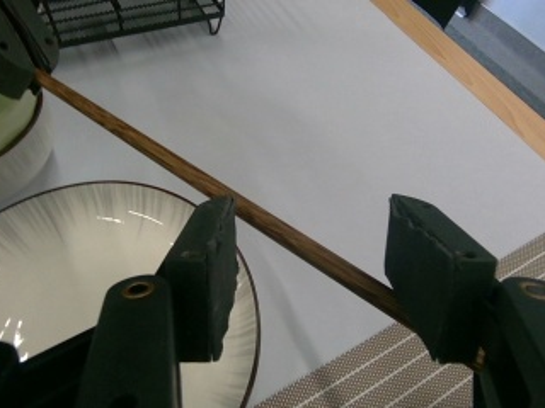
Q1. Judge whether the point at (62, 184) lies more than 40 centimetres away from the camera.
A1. no

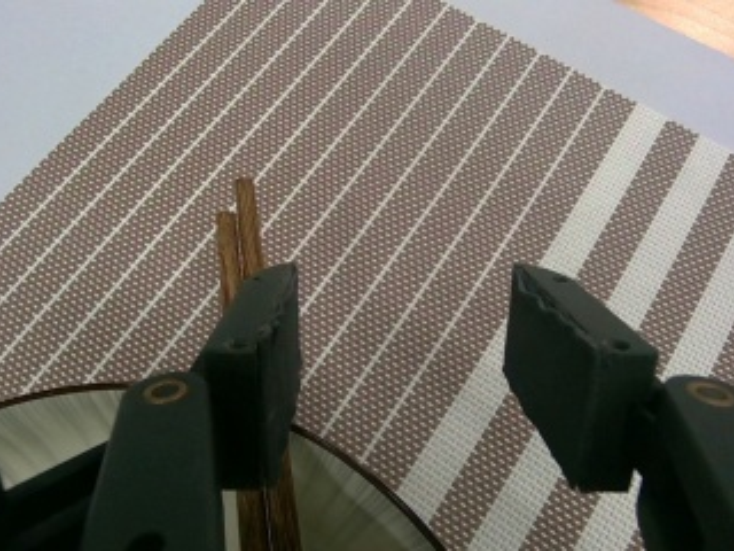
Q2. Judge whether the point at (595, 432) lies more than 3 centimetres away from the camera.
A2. yes

